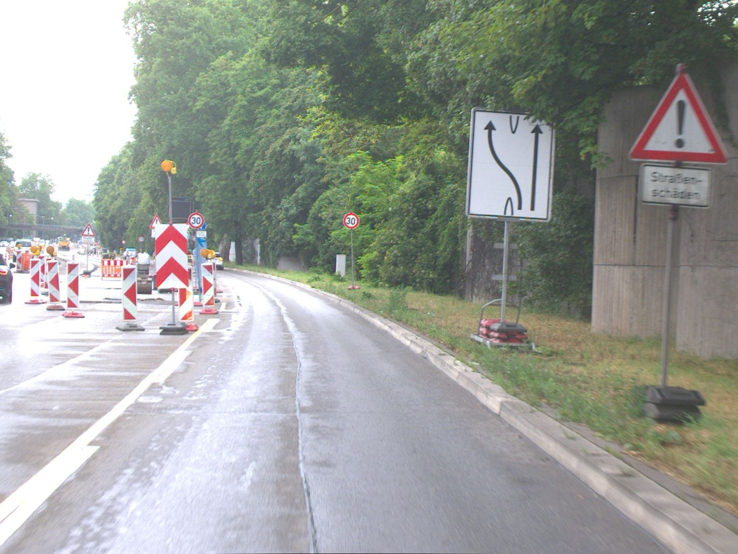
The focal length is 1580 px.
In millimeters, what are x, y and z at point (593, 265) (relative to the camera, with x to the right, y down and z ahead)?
(4637, -244, 32723)

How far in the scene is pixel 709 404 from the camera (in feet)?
49.3

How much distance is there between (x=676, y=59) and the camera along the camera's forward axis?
70.3 ft

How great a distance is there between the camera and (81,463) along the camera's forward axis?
37.1 feet

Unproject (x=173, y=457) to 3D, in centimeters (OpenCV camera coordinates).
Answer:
(-146, 134, 1180)

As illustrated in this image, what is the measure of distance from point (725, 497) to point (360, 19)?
125 ft

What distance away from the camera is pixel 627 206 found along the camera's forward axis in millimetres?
26947

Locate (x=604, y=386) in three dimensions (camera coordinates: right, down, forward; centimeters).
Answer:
(246, 113, 1650)

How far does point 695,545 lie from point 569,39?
1463cm

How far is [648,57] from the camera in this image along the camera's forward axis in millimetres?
23955

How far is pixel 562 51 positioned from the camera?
71.1ft

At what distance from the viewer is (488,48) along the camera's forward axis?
22763 millimetres

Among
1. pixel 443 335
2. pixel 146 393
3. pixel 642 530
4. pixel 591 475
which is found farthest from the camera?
pixel 443 335

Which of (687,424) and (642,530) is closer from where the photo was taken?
(642,530)

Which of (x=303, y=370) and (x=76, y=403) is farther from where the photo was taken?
(x=303, y=370)

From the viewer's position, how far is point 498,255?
4567 cm

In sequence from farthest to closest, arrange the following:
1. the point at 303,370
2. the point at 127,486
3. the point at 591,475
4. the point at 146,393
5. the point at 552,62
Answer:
the point at 552,62 > the point at 303,370 > the point at 146,393 > the point at 591,475 > the point at 127,486

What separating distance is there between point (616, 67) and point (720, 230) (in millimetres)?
2750

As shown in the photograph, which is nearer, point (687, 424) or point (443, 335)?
point (687, 424)

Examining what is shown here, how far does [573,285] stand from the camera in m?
32.7

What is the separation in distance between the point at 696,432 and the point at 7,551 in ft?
17.5

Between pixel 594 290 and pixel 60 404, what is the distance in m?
19.0

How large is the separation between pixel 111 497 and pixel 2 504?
67 cm
